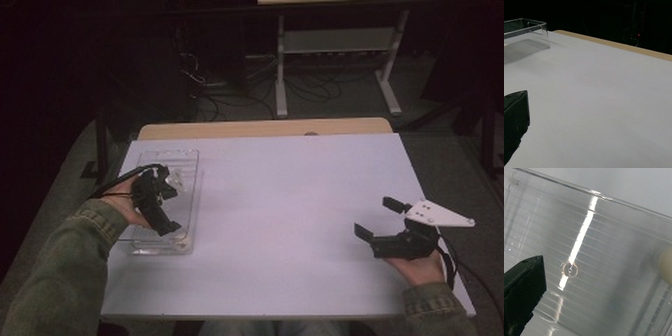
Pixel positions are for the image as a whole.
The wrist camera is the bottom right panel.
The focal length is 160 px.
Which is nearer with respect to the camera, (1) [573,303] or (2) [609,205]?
(2) [609,205]

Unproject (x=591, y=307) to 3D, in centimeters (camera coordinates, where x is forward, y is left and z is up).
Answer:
(19.7, -0.5, -7.0)

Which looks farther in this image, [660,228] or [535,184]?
[535,184]

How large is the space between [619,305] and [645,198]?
5.09 inches

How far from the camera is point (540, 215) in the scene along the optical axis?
0.703 feet

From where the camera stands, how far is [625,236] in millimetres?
179

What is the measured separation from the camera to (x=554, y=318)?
21.5 cm

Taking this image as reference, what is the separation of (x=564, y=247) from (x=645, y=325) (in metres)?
0.14

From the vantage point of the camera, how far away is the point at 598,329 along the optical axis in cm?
19.6

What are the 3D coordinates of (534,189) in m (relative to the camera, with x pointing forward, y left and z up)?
(0.217, 0.070, 0.083)

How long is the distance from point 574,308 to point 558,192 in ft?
0.50

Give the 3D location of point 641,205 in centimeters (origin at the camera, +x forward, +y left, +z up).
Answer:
(17.3, -6.2, 5.3)

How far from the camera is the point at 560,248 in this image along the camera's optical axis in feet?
0.68

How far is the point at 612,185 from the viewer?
0.18m

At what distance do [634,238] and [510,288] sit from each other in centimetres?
14.3

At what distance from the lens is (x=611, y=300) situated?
188mm

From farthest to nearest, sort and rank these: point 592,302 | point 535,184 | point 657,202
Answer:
1. point 535,184
2. point 592,302
3. point 657,202

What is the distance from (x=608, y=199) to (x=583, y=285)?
11.0cm

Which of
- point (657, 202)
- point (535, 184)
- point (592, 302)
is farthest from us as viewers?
point (535, 184)

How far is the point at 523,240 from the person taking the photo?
0.23 meters

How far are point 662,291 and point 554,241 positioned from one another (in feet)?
0.47

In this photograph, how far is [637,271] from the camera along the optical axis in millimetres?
176

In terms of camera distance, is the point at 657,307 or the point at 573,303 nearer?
the point at 657,307
